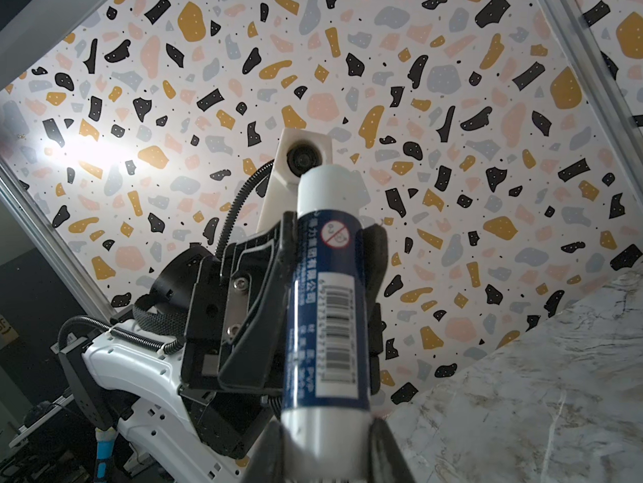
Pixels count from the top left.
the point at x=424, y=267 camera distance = 0.699 m
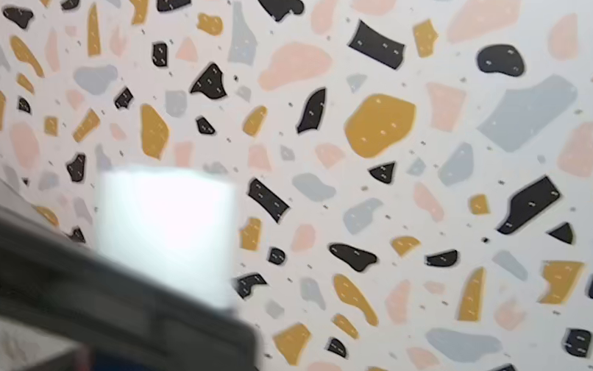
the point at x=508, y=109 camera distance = 0.521 m
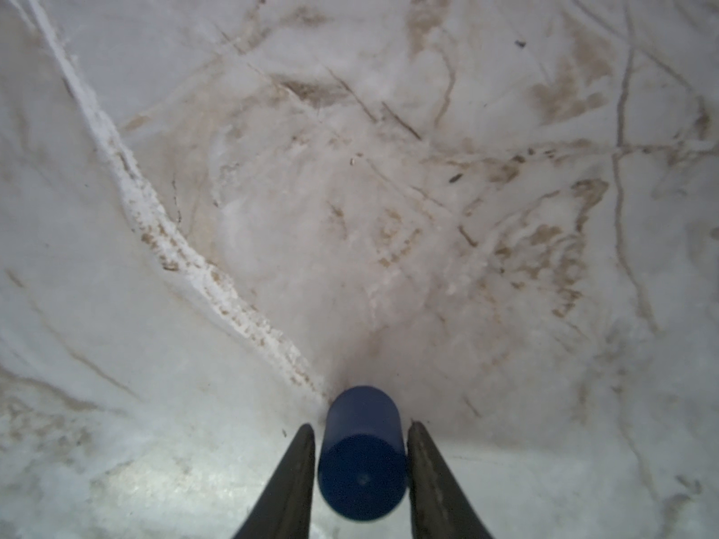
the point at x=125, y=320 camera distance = 0.105 m
